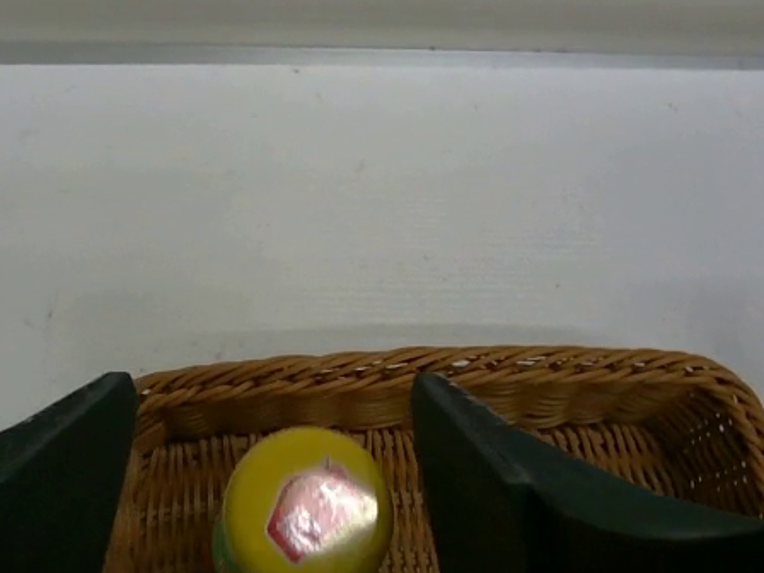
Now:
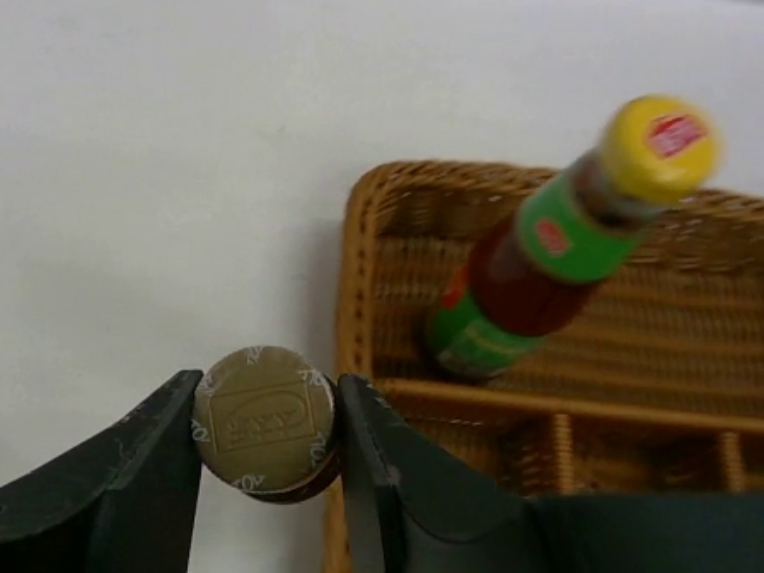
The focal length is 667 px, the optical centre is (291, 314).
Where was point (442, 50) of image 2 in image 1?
[246, 180]
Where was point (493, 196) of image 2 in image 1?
[283, 396]
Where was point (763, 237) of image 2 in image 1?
[626, 391]
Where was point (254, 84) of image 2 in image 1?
[18, 259]
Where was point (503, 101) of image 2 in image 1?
[321, 234]
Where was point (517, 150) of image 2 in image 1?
[340, 296]
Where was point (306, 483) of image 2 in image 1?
moved
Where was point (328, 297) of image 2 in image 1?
hidden
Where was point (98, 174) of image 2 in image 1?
out of view
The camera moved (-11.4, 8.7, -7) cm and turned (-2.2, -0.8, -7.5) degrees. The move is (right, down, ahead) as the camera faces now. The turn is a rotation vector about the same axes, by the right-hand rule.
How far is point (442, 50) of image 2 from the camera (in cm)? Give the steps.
In image 1: (246, 180)
Lens distortion: small
Corrected for the turn = (246, 180) rotated by (2.2, 0.8, 7.5) degrees = (275, 149)
Disparity in x = 275 − 442 = -167 px
Pixels from centre = 275 − 291 = -16 px
Depth = (focal length × move right − pixels from centre × move ahead) ÷ disparity = (667 × (-11.4) − (-16) × (-7)) ÷ (-167) = (-7603.8 − 112) ÷ (-167) = -7715.8 ÷ (-167) = 46.2 cm
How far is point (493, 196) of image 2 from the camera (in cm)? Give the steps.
In image 1: (283, 396)
Lens distortion: small
Corrected for the turn = (283, 396) rotated by (2.2, 0.8, 7.5) degrees = (283, 369)
Disparity in x = 283 − 493 = -210 px
Pixels from centre = 283 − 291 = -8 px
Depth = (focal length × move right − pixels from centre × move ahead) ÷ disparity = (667 × (-11.4) − (-8) × (-7)) ÷ (-210) = (-7603.8 − 56) ÷ (-210) = -7659.8 ÷ (-210) = 36.5 cm
